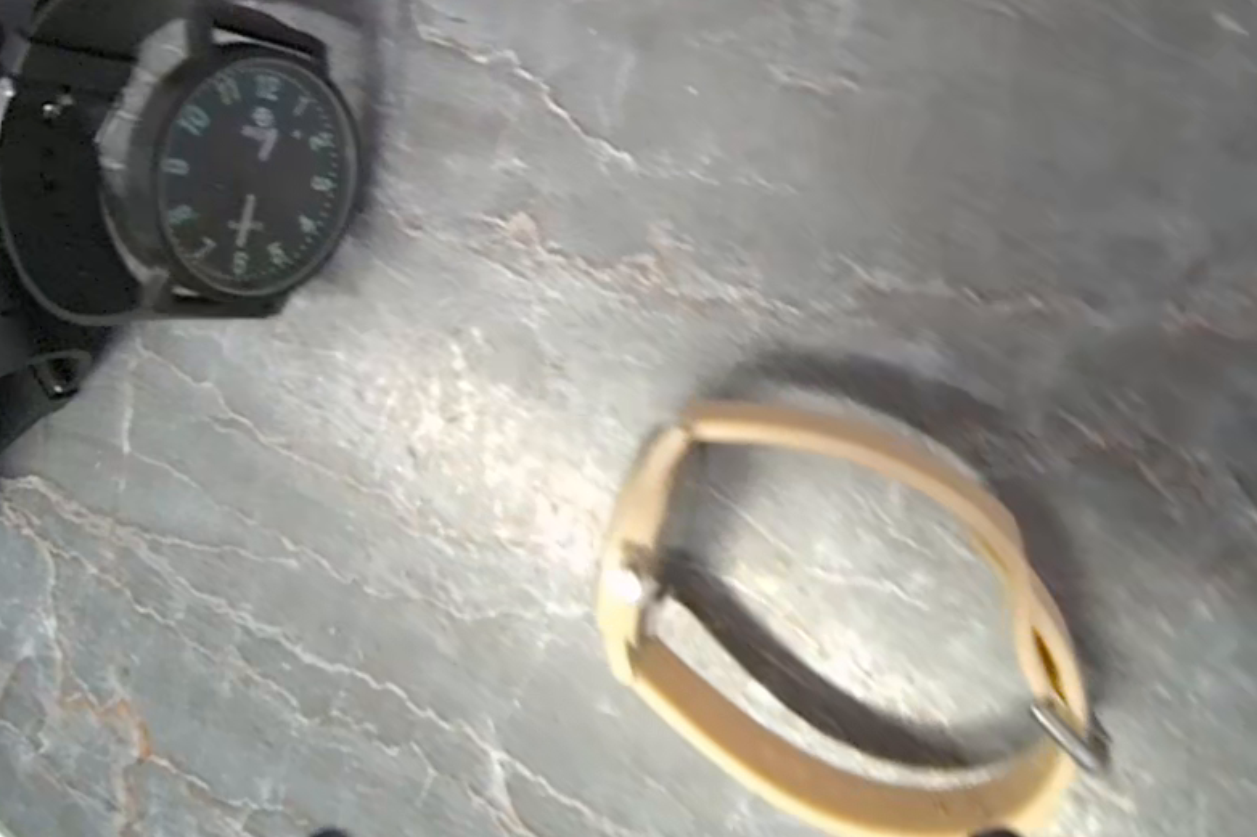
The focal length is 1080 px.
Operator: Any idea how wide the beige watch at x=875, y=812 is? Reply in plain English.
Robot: Around 8.0 cm, I'd say.
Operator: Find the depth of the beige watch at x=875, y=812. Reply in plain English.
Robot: About 17.0 cm from the camera.
